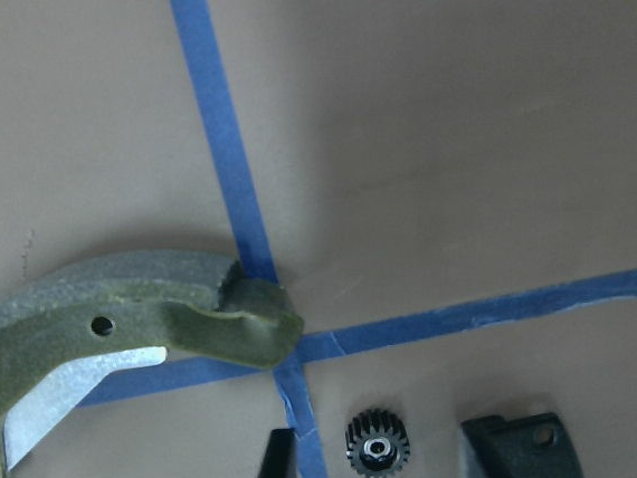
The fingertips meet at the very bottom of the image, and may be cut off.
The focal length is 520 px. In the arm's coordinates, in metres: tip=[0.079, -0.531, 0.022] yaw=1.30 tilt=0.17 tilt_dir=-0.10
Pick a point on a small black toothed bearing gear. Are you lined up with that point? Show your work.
Small black toothed bearing gear: at (376, 436)
Going straight down, the gripper lands at: (367, 406)
Error right in the picture ≈ 0.002 m
Error up in the picture ≈ -0.009 m
Picture right, in the arm's axes = (cos(yaw), sin(yaw)) = (cos(1.30), sin(1.30)) = (0.267, 0.964)
Picture up, in the arm's axes = (-sin(yaw), cos(yaw)) = (-0.964, 0.267)
Move = error right × picture right + error up × picture up = 0.002 × (0.267, 0.964) + (-0.009) × (-0.964, 0.267) = (0.009, 0.000) m
New position = tip + move = (0.079, -0.531) + (0.009, 0.000) = (0.088, -0.531) m
Length of the move = √(0.009² + 0.000²) = 0.009 m
Lined up (within 0.02 m)? 0.009 < 0.02, so yes
